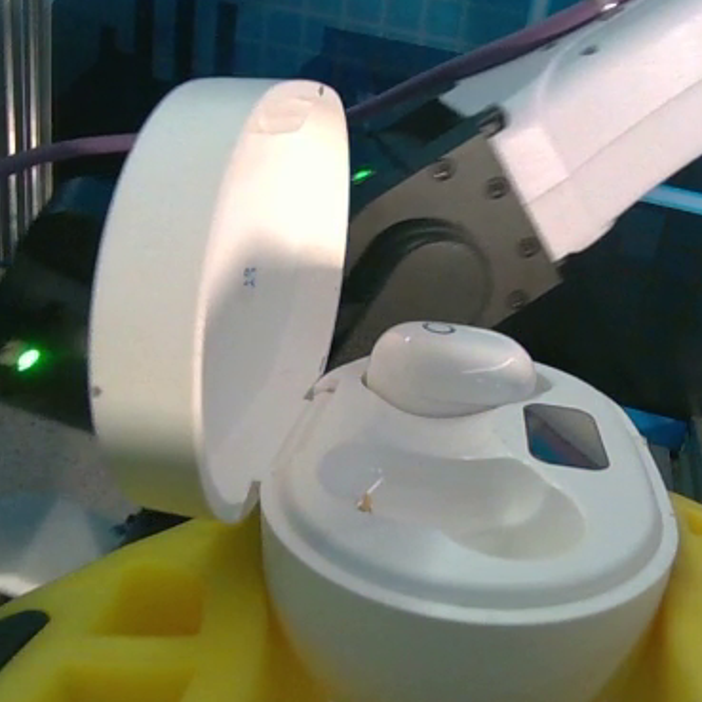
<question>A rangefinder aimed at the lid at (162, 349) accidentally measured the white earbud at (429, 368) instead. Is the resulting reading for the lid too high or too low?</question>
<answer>too high</answer>
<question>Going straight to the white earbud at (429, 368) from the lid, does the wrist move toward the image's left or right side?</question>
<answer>right</answer>
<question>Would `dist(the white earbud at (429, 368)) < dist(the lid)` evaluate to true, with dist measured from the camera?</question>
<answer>no</answer>
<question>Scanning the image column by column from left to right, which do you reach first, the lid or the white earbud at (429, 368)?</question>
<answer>the lid</answer>
